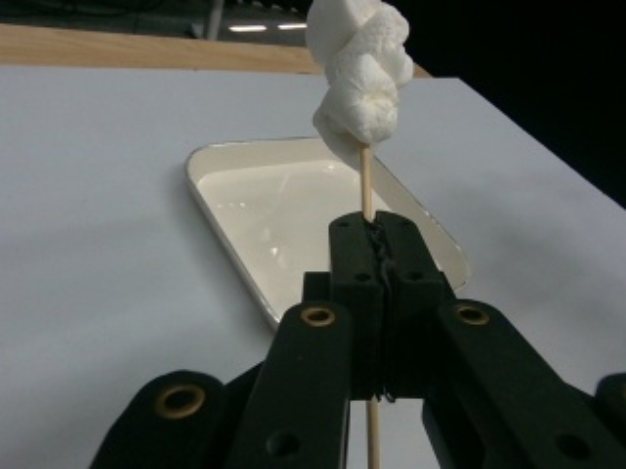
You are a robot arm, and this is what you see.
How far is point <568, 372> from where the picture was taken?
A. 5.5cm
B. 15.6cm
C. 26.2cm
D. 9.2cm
C.
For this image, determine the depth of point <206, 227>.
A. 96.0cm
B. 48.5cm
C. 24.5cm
C.
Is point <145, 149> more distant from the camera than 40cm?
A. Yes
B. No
B.
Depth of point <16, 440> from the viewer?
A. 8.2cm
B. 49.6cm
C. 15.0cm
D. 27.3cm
C.
